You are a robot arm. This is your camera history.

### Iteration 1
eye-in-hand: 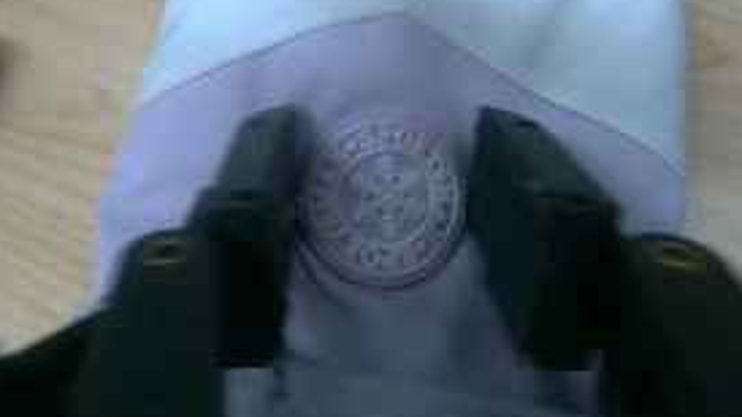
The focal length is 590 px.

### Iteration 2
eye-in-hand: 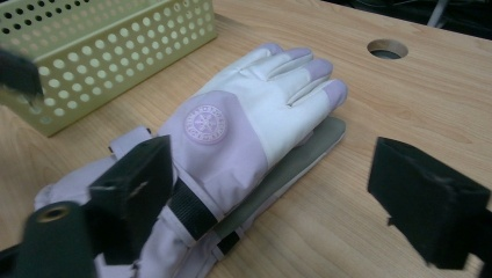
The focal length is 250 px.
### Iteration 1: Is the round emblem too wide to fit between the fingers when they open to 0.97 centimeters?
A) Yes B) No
A

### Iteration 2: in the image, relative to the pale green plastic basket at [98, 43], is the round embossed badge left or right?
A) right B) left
A

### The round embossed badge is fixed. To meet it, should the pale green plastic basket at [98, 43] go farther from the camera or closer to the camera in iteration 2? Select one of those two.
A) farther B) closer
B

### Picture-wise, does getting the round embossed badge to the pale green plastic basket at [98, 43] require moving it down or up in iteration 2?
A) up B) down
A

